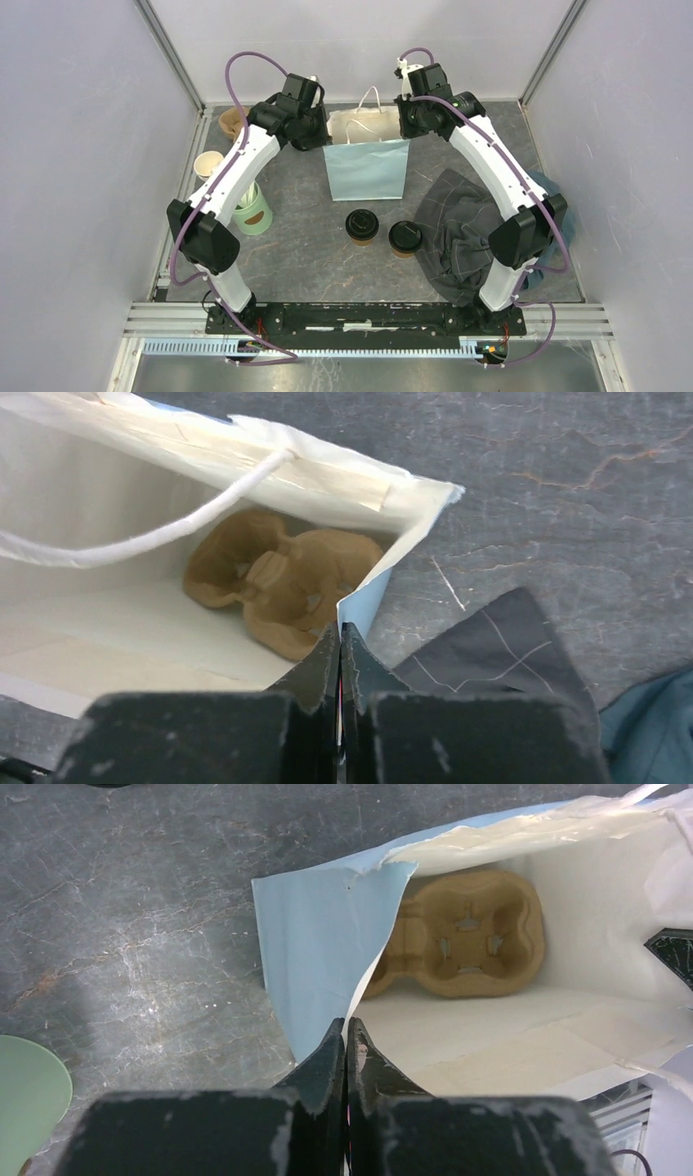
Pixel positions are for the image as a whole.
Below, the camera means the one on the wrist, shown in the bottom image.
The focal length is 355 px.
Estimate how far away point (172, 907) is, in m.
0.316
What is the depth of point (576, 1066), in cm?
18.6
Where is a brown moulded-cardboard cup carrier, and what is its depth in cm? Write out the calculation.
Pixel: (466, 935)
Opposite edges: (452, 874), (455, 997)
Span in the image = sqrt((455 - 452)^2 + (997 - 874)^2) = 123 px
Real span ≈ 9.9 cm
Distance = focal length * real span / span in the image = 355 * 9.9 / 123 = 28.6 cm
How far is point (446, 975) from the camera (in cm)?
28.7
